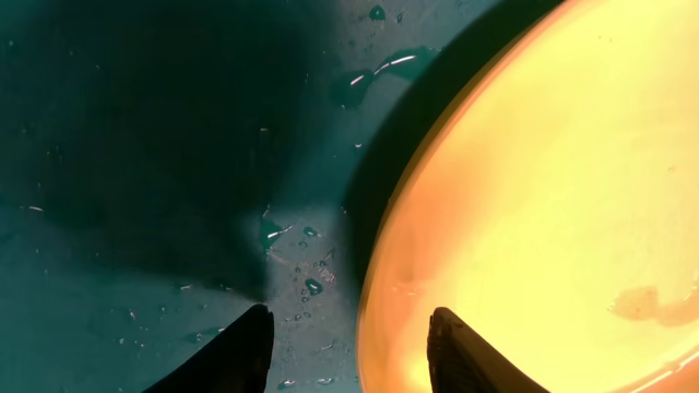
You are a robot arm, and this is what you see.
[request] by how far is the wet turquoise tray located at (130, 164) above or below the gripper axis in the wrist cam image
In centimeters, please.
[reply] Should be 4.3 centimetres up.
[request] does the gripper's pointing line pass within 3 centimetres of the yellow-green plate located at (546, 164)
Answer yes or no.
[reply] No.
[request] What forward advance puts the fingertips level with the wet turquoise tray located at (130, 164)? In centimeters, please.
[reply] Roughly 0.6 centimetres ahead of the tips.
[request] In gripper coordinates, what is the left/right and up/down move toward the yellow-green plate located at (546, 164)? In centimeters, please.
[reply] Shift 5.7 centimetres right and 3.6 centimetres up.
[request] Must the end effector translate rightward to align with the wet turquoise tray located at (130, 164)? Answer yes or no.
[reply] No.
